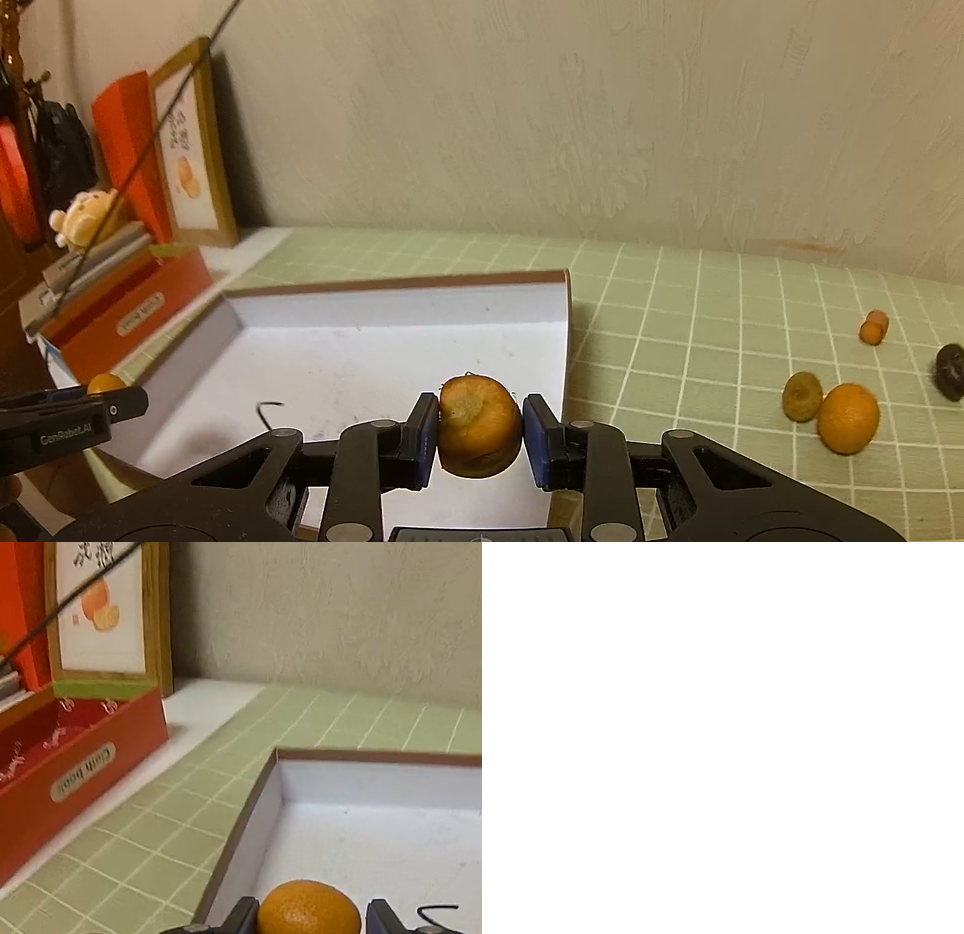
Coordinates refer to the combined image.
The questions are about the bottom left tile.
- Please verify whether the lens is less than 6cm from the smooth orange kumquat at (308, 924). Yes or no?
- no
- What distance separates the white tray at (264, 804) from the camera, in cm? Round it. Answer in a sentence.
- The depth is 30cm.
- I'd like the distance from the camera to the red open box at (28, 778). Measure in cm. Round it. Tell me briefly.
- 32cm or so.
- What is the depth value of point (150, 641), in cm? Round it. Tell me briefly.
- Maybe 58cm.
- Pick the nearer of point (141, 711) and point (146, 860). Answer in a sentence.
- Point (146, 860) is closer to the camera.
- Can you see whether point (454, 647) or point (144, 644) is farther from the camera? Answer in a sentence.
- Point (144, 644) lies farther out.
- how far away is the smooth orange kumquat at (308, 924) from the white tray at (264, 804)
Measure in cm. Round it. Tell me briefly.
- Just about 17cm.
